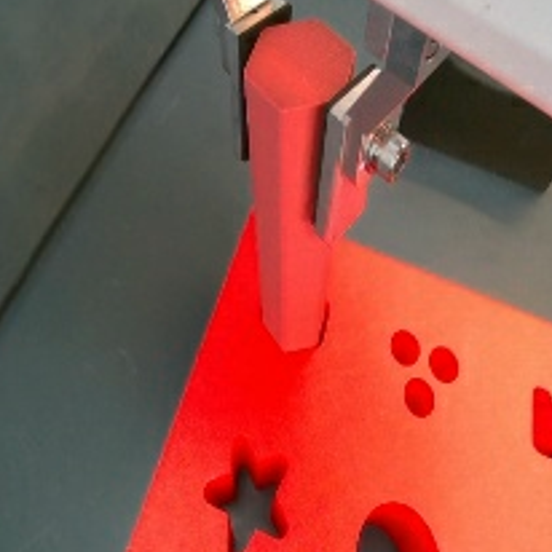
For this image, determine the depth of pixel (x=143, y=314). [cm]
It's roughly 26.9 centimetres from the lens.

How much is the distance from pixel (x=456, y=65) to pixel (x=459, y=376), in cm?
Roughly 17.1 centimetres in a straight line.

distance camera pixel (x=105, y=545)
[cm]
The depth is 21.7 centimetres.

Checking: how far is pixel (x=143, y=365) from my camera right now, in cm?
The depth is 25.6 centimetres.

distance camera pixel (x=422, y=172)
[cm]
Maybe 33.1 centimetres.

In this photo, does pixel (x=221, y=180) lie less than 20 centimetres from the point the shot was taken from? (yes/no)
no

